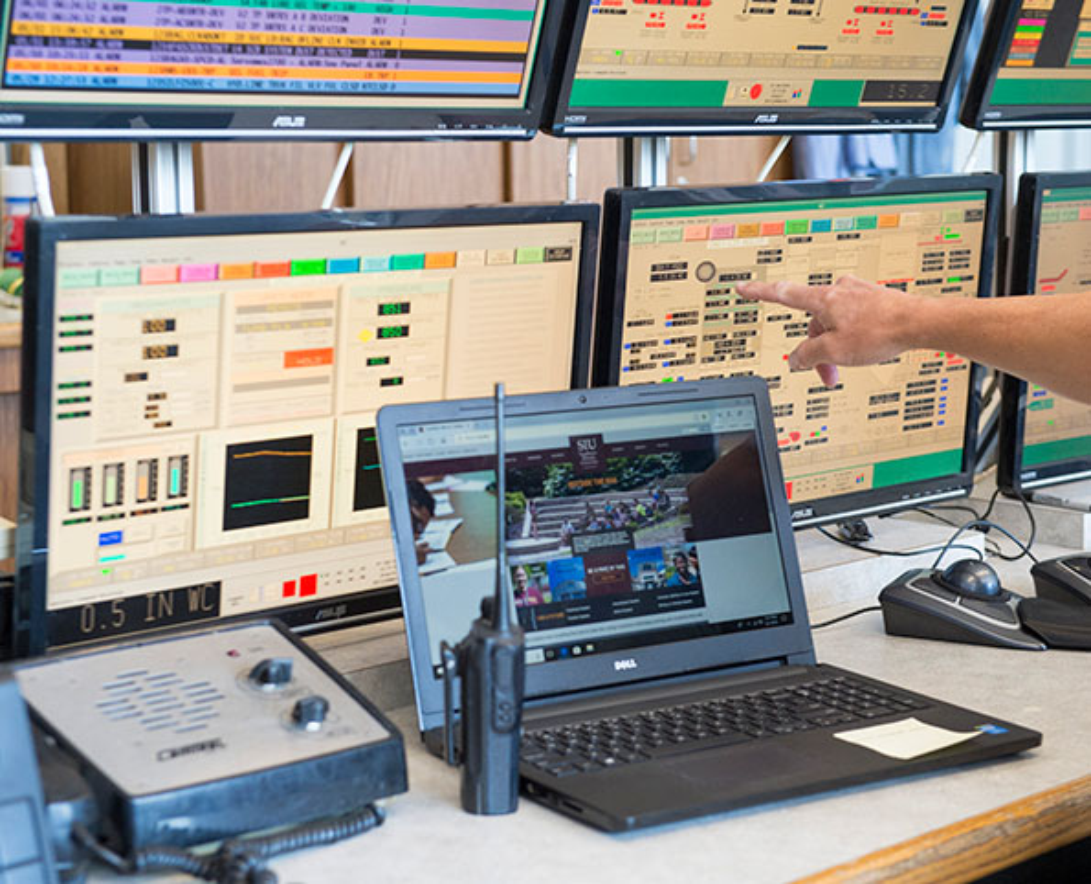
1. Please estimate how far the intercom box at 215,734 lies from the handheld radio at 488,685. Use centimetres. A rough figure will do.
approximately 19 centimetres
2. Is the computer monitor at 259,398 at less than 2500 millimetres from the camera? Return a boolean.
true
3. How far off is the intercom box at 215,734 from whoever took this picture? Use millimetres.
approximately 1589 millimetres
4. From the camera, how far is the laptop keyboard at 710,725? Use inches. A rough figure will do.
approximately 69 inches
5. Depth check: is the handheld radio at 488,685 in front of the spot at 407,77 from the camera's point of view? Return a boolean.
true
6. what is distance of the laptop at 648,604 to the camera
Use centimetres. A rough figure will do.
approximately 182 centimetres
